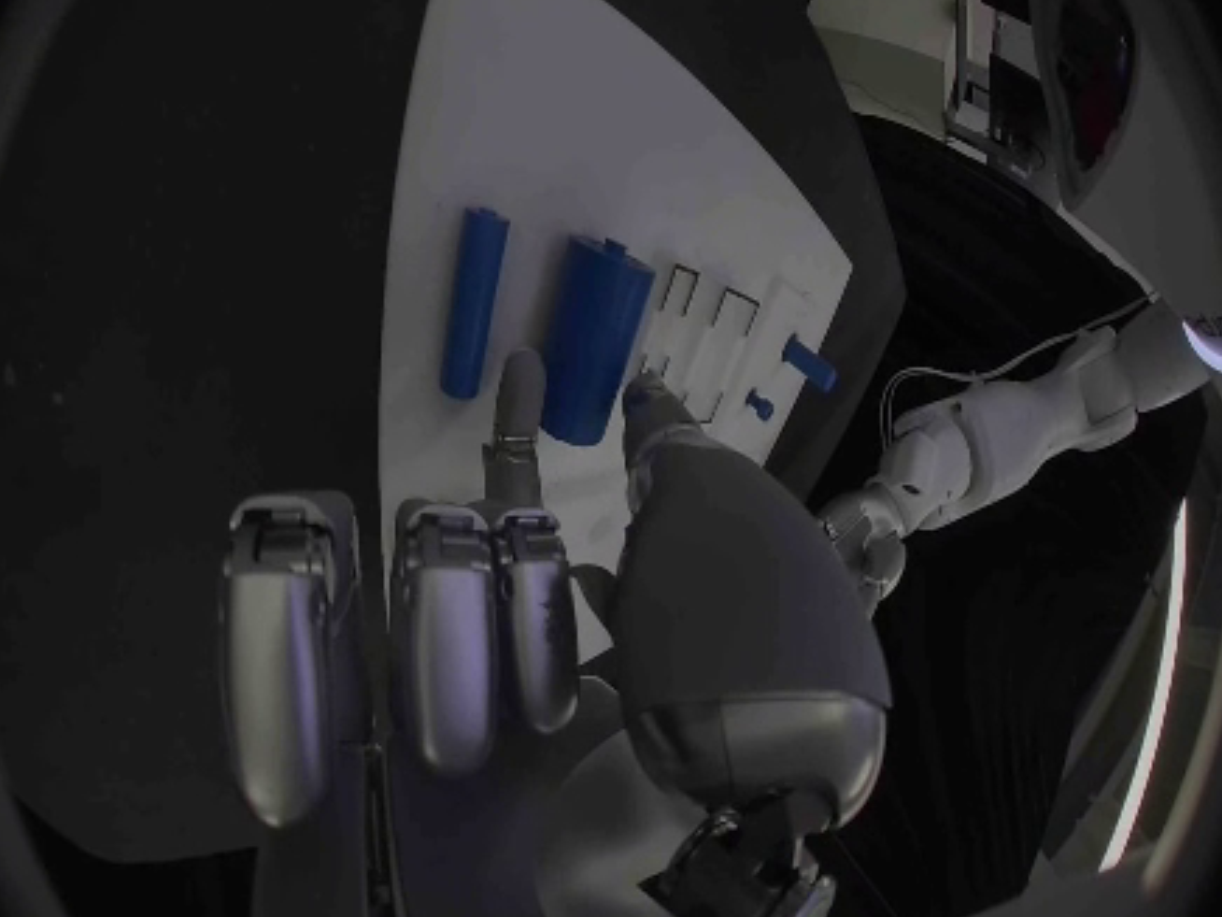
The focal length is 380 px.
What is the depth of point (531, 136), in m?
0.105
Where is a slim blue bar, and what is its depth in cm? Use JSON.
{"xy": [472, 301], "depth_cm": 10.8}
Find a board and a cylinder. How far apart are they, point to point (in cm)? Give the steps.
Board: pixel (556, 102), depth: about 10.3 cm
Cylinder: pixel (595, 335), depth: about 12.7 cm
Difference in the image plane: about 6.1 cm
Depth difference = 12.7 - 10.3 = 2.4 cm
Distance = sqrt(difference in the image plane^2 + depth difference^2) = sqrt(6.1^2 + 2.4^2) = 6.6 cm
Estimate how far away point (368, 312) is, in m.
0.107
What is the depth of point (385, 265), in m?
0.102
